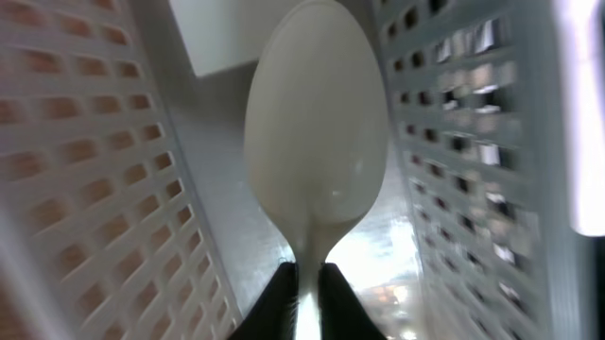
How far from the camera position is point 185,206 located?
0.472 ft

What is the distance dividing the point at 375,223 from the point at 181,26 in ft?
0.426

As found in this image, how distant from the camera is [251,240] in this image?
16.1cm

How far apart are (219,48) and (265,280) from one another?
0.393 feet

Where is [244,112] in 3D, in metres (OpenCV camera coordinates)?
(-0.029, -0.027, 0.145)

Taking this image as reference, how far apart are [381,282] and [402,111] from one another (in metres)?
0.091

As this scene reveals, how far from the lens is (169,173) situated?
0.138 m

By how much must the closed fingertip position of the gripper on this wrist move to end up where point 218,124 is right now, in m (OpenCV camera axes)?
(-0.040, -0.056, 0.052)

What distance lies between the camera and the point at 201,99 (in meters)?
0.144

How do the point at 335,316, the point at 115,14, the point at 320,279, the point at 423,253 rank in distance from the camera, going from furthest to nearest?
the point at 423,253
the point at 115,14
the point at 320,279
the point at 335,316

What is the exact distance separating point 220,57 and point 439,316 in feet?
0.574

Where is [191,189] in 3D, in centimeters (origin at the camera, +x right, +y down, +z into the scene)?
(-5.6, 0.9, 15.1)

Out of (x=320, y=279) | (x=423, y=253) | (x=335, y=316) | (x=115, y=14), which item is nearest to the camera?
(x=335, y=316)

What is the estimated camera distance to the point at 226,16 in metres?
0.134

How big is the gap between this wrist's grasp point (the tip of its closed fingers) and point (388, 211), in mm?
74

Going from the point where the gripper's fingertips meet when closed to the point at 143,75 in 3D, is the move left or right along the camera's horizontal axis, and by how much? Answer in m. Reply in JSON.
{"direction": "left", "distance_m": 0.071}

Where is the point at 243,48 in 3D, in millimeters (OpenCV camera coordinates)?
(-28, -55, 138)

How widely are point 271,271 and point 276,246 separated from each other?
0.58 inches

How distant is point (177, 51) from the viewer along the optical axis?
0.454 ft

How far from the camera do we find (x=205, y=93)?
0.143 metres

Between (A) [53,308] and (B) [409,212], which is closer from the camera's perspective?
(A) [53,308]

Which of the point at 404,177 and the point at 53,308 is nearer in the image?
the point at 53,308

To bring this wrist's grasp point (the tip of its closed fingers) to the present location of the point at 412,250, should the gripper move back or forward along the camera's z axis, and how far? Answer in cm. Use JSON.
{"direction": "forward", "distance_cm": 6.4}

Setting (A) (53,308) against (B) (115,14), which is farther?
(B) (115,14)

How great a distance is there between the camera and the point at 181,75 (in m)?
0.141

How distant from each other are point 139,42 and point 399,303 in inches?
7.29

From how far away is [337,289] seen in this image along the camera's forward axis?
0.072 meters
